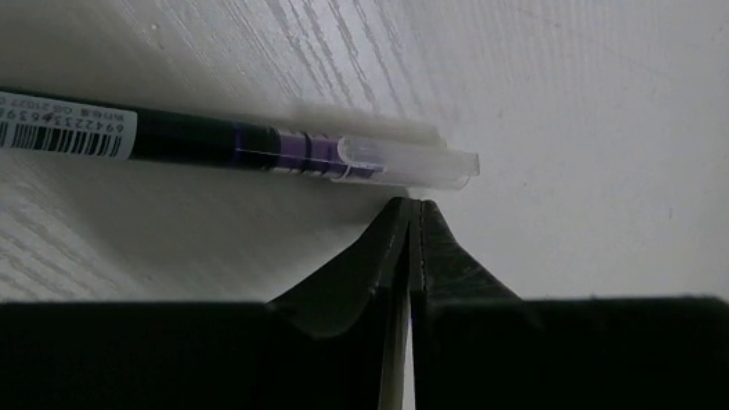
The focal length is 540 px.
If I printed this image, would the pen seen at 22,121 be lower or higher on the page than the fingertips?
higher
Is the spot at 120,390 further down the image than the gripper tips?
yes
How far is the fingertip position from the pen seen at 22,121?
90mm
